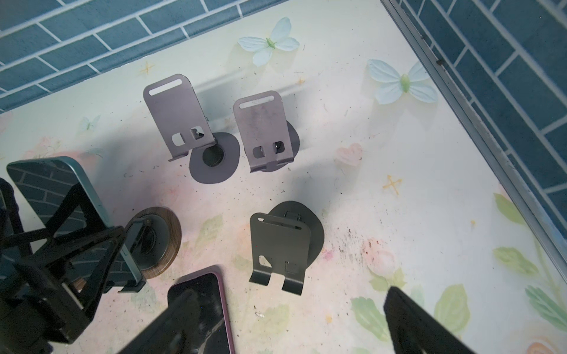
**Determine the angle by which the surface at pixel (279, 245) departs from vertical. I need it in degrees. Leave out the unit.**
40

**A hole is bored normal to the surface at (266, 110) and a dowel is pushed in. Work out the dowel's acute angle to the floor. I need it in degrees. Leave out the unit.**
47

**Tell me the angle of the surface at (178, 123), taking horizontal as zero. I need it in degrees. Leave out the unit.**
41

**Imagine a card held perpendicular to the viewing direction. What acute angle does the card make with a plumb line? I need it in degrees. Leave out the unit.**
68

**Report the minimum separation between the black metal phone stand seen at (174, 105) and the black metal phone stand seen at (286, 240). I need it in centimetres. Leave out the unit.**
8.7

